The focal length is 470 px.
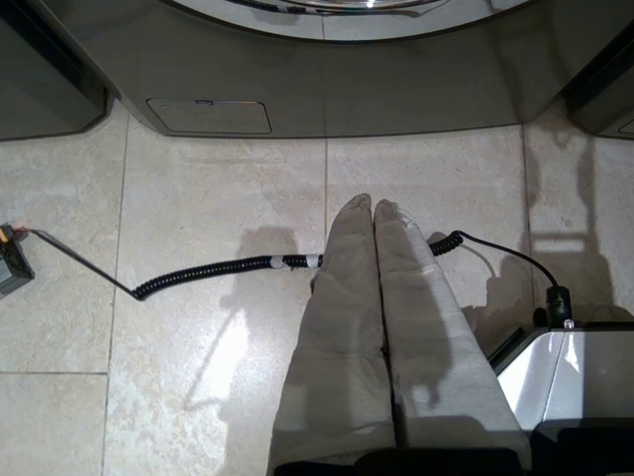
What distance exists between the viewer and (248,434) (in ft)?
2.31

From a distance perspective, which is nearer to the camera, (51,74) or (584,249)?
(51,74)

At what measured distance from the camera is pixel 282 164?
2.563ft

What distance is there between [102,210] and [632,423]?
2.535 ft

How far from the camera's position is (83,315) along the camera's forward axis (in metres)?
0.74

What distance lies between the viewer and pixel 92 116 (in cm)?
76.2

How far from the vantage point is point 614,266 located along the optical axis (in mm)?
745

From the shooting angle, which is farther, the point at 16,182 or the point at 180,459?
the point at 16,182

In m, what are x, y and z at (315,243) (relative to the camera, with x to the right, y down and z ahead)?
(-0.002, 0.009, 0.758)

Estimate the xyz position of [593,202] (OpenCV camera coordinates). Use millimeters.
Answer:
(455, -58, 764)

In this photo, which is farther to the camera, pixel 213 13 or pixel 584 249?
pixel 584 249

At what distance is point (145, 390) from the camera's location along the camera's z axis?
28.32 inches

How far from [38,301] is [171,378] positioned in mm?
243

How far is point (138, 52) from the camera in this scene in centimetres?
53.1

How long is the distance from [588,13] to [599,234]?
0.40 meters

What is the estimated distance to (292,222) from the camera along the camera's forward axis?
30.07 inches

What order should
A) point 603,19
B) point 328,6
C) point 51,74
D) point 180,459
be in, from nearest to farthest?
point 328,6, point 603,19, point 51,74, point 180,459

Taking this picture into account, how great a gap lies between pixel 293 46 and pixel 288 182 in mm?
291

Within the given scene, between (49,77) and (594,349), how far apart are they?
2.459ft

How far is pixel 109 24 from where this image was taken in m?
0.48

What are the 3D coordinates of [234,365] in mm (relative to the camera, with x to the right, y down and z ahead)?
(-127, 195, 724)

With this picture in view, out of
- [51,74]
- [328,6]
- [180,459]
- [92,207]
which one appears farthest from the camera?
[92,207]

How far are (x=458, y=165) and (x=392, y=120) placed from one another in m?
0.15
